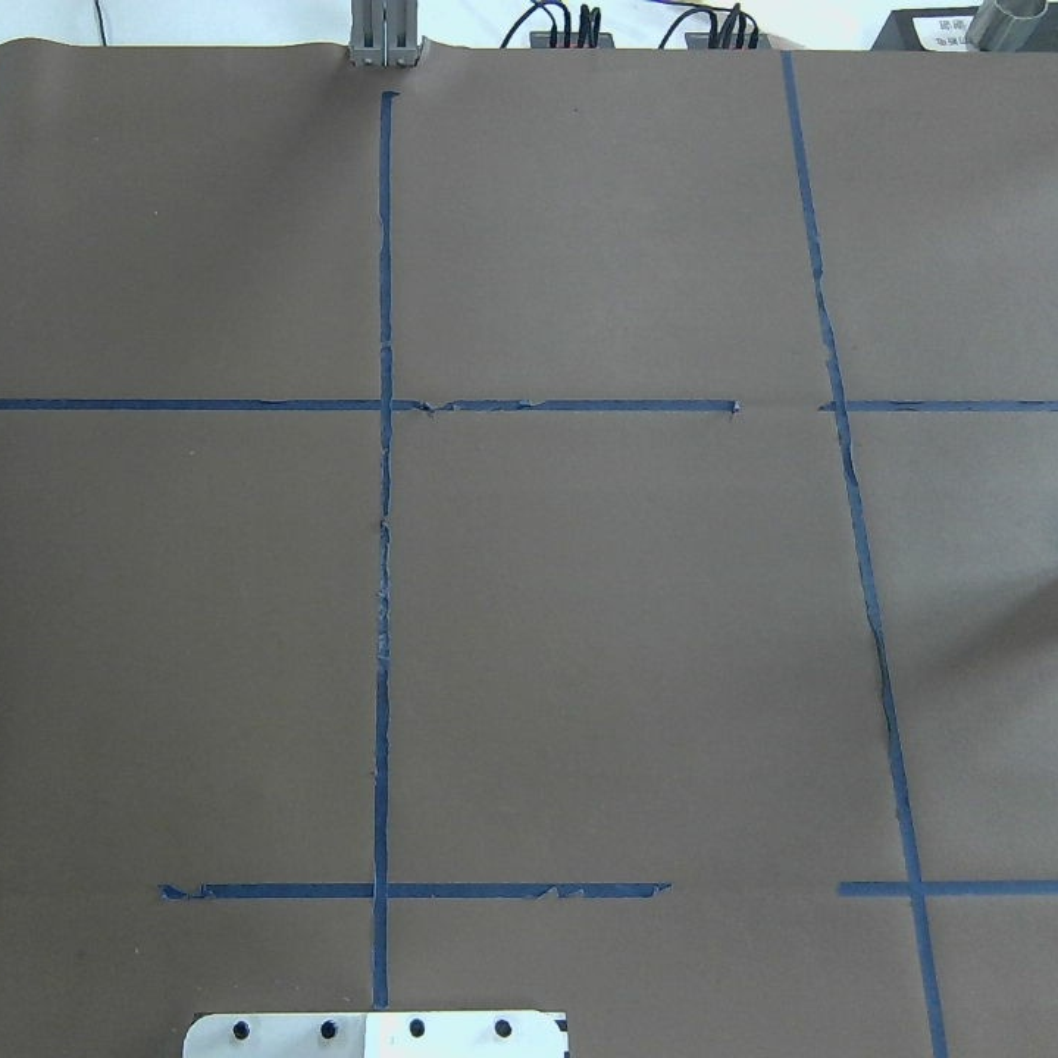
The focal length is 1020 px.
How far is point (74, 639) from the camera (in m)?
0.822
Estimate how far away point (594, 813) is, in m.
0.783
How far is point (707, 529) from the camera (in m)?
0.861
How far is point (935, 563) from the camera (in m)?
0.854
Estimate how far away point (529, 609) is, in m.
0.833
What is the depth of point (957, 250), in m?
0.963
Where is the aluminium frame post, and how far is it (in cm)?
(384, 33), 98.9 cm
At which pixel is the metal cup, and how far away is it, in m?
(1002, 25), 1.068 m
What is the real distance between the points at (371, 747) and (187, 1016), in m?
0.229
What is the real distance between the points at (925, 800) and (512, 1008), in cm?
35.6
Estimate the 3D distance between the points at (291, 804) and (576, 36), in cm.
86.3
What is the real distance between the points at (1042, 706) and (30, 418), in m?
0.871
